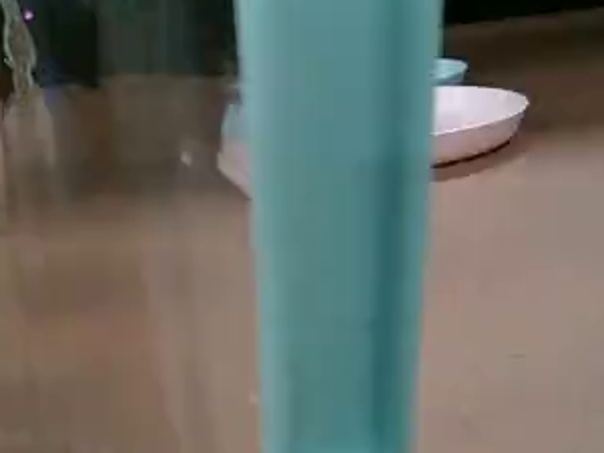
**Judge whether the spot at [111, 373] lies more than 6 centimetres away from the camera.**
Yes

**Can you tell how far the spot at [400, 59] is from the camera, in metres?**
0.08

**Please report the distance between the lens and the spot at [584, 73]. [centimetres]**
72

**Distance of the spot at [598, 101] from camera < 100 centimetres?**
Yes

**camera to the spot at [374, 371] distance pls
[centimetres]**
9

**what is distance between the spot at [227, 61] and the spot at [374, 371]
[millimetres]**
46

